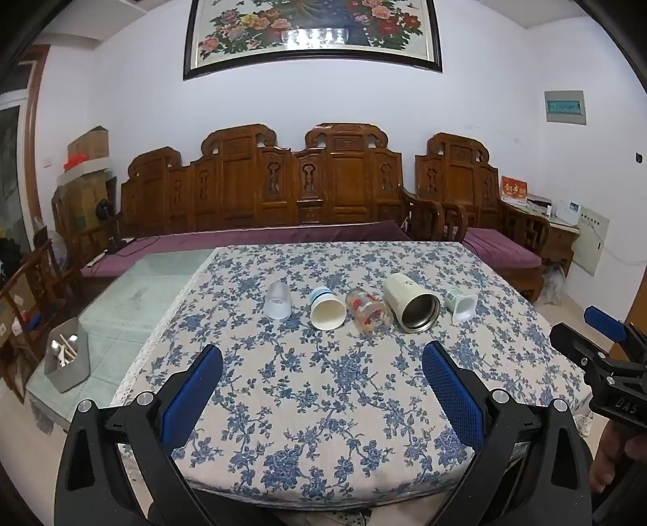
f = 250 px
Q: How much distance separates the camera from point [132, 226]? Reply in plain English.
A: I'd estimate 1.51 m.
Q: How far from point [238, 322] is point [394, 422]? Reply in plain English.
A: Around 0.37 m, point to point.
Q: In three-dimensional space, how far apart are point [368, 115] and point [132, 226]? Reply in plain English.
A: ~1.92 m
